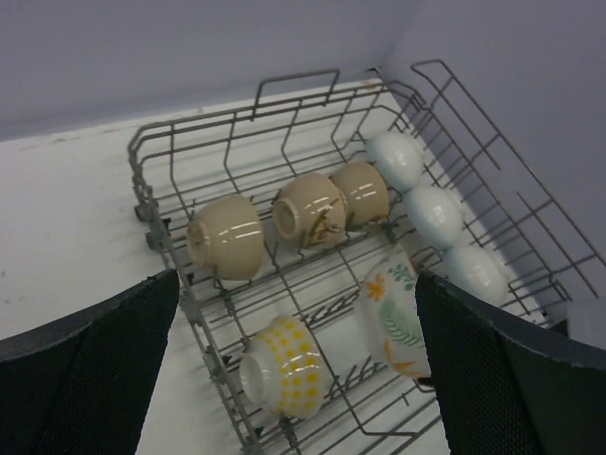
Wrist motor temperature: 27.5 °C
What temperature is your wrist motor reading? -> My wrist motor is reading 27.5 °C.
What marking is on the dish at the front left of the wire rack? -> It has yellow spots on a white background.
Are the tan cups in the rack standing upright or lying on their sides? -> The tan cups are tipped over on their sides.
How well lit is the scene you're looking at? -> Rather dim
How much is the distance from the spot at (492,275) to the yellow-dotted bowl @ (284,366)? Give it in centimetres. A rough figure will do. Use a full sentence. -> The actual distance between the spot at (492,275) and the yellow-dotted bowl @ (284,366) is close to 36 cm.
